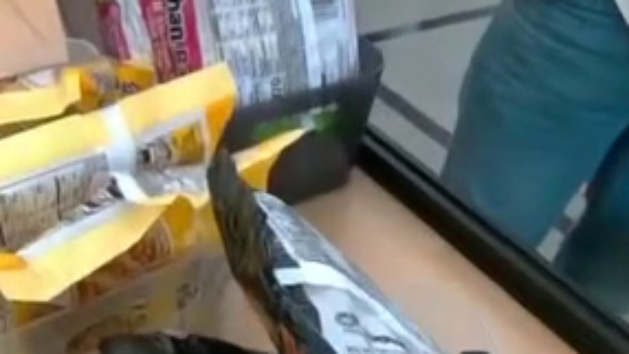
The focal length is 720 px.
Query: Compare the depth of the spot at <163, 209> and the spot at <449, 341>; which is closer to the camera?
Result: the spot at <163, 209>
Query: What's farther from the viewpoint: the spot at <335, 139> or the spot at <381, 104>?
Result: the spot at <381, 104>
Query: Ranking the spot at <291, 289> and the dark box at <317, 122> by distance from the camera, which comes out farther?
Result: the dark box at <317, 122>
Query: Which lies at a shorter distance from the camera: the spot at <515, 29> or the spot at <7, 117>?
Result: the spot at <7, 117>
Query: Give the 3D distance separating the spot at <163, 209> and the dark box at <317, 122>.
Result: 7.0 in
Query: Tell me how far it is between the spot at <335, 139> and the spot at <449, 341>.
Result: 5.2 in
